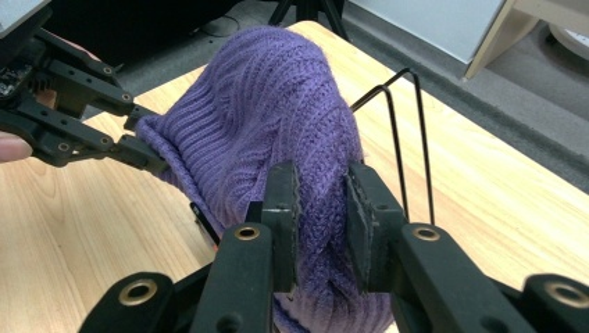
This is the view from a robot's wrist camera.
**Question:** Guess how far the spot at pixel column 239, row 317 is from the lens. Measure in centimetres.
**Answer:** Somewhere near 4.8 centimetres.

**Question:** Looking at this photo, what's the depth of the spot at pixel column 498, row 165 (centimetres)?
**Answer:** 36.1 centimetres, roughly.

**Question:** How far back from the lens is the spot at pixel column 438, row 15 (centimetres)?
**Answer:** Roughly 127.2 centimetres from the viewpoint.

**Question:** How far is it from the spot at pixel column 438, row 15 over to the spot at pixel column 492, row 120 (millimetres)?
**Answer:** Somewhere around 494 millimetres.

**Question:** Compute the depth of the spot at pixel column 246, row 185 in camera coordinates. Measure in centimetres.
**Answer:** 12.8 centimetres or so.

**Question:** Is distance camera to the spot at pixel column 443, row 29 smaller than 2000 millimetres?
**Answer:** yes

